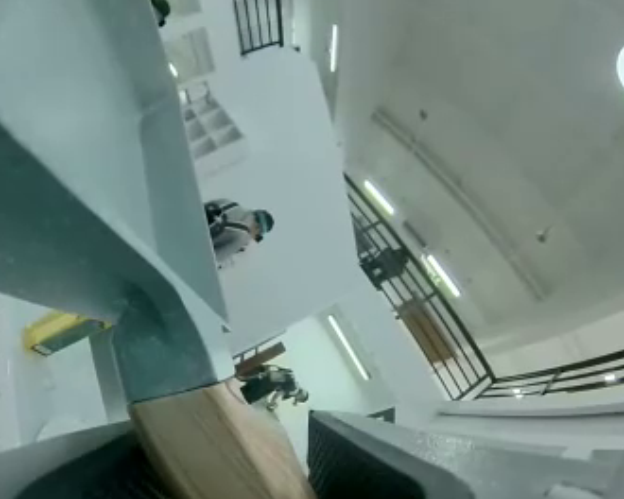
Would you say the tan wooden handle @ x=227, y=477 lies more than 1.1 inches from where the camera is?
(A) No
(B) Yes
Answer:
B
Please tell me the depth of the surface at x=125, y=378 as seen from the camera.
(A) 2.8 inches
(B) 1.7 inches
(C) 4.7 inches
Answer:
A
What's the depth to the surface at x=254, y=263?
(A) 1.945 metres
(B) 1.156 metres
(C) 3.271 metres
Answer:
A
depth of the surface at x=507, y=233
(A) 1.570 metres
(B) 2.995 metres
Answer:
B
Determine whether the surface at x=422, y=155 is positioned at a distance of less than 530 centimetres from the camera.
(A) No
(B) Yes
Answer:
B
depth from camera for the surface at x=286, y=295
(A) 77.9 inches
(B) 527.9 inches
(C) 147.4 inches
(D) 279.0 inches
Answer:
A
